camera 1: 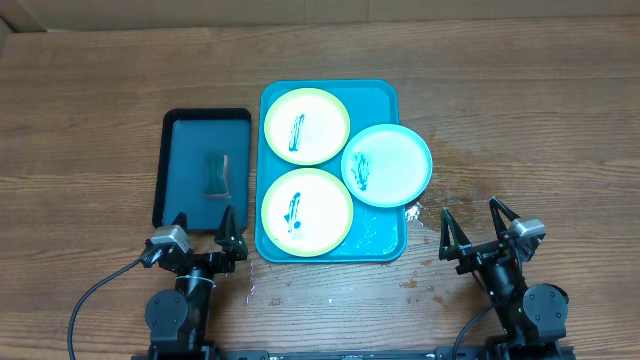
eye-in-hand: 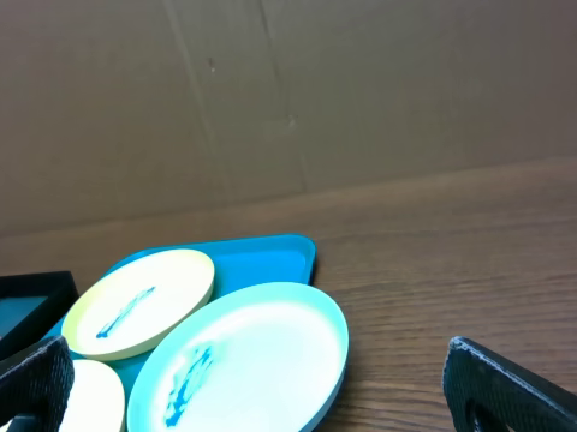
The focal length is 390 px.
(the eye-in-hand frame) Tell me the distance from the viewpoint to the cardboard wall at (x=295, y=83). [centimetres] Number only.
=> 58.0
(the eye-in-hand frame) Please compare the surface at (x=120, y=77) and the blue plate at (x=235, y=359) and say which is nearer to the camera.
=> blue plate at (x=235, y=359)
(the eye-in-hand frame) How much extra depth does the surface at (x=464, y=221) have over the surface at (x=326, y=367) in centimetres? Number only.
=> 16.7
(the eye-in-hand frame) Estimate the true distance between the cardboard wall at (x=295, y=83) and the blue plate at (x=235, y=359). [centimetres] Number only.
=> 40.7
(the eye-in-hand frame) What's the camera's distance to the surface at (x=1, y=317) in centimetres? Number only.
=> 50.9
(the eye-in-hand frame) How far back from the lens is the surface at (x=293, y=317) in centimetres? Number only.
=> 35.8
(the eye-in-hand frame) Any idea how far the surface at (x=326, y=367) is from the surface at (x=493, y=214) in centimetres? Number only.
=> 28.6
